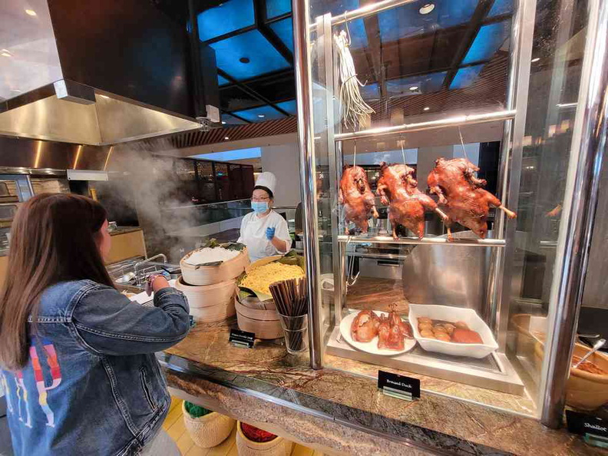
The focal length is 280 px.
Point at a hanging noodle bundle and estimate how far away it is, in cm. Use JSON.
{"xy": [350, 85], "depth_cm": 122.5}
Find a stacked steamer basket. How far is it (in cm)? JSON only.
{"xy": [259, 311], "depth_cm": 117.4}
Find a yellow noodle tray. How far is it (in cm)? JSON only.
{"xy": [269, 276], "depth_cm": 132.8}
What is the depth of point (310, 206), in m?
0.929
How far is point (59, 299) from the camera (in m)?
0.828
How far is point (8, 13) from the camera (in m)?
1.062
